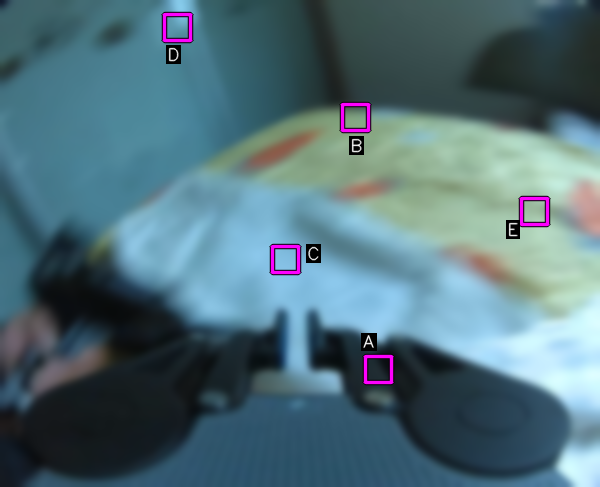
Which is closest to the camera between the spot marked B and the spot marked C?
The spot marked C sits closer.
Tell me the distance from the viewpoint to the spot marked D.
It's roughly 66.0 cm from the lens.
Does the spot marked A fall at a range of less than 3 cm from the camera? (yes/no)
No
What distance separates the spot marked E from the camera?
Approximately 25.9 cm.
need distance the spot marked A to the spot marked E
The distance is about 34.9 cm.
